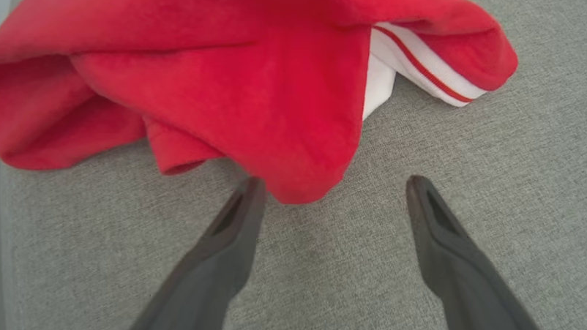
- Estimate the camera's range to the point at (14, 71).
[1] 15.9cm
[2] 27.6cm
- 1
- Estimate the camera's range to the point at (141, 127).
[1] 26.1cm
[2] 16.6cm
- 2
- The point at (516, 195) — depth?
[1] 8.4cm
[2] 19.8cm
[3] 5.5cm
[4] 12.9cm
- 4
- Assess if the point at (55, 186) is at a larger distance from the camera than the point at (280, 206).
[1] No
[2] Yes
- 2
- The point at (280, 206) from the point at (516, 195), distance?
[1] 37.0cm
[2] 18.7cm
[3] 9.4cm
[4] 4.7cm
- 3
- distance from camera to the point at (39, 293)?
[1] 24.6cm
[2] 15.0cm
- 2
